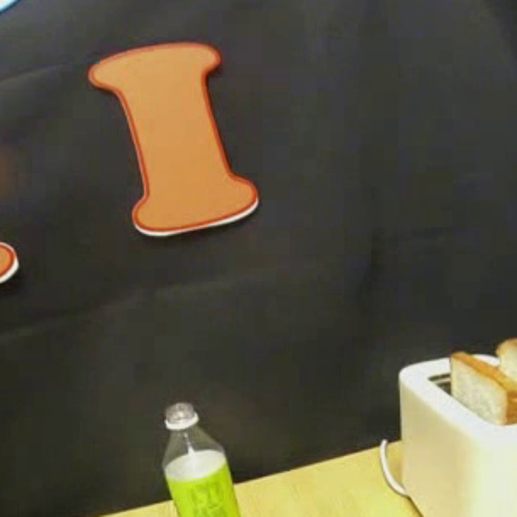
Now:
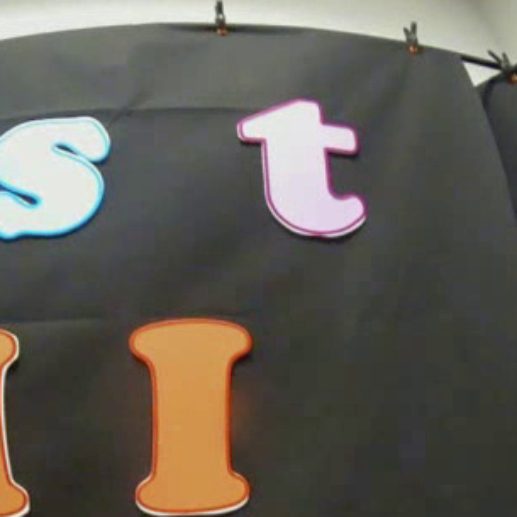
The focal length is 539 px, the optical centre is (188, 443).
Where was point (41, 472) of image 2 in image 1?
[23, 225]
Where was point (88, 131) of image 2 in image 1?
out of view
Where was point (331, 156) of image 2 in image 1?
out of view
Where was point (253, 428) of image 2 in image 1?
[244, 134]
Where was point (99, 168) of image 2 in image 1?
out of view
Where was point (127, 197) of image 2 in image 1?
out of view
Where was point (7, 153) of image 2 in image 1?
out of view
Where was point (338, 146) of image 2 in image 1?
out of view
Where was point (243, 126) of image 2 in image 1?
out of view
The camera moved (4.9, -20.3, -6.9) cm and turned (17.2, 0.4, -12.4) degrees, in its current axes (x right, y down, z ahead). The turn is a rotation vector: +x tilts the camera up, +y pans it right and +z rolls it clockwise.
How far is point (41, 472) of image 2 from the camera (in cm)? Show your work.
In image 1: (23, 225)
Lens distortion: too large to triangulate
Depth: about 76.7 cm
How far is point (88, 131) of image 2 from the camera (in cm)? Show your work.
In image 1: out of view, so can't triangulate
Depth: about 71.2 cm
